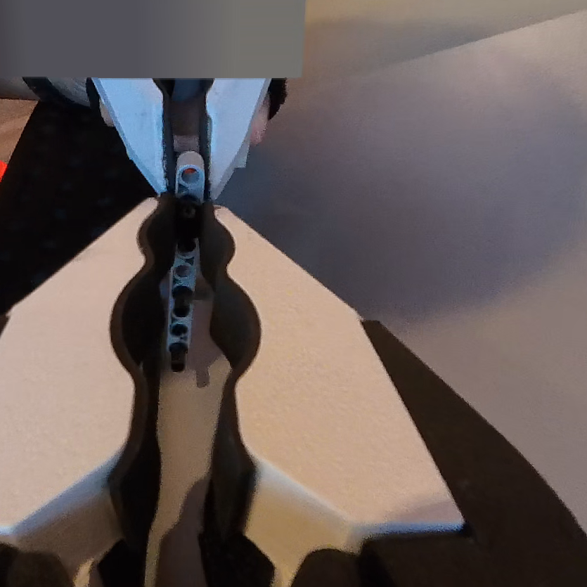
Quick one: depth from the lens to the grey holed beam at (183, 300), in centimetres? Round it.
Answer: Around 16 centimetres
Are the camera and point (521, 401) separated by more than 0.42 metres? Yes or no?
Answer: No
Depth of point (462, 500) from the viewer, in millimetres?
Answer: Around 73 millimetres
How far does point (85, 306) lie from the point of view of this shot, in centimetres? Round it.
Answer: Around 9 centimetres
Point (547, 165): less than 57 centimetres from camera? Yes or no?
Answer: Yes
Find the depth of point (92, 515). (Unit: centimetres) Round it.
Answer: Around 7 centimetres
